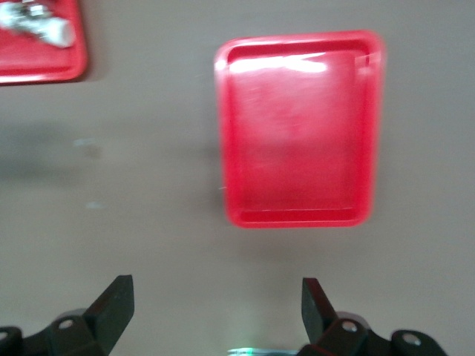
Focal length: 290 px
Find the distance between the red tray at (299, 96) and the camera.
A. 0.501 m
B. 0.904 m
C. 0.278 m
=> A
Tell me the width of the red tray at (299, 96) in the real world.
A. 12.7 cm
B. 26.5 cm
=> B
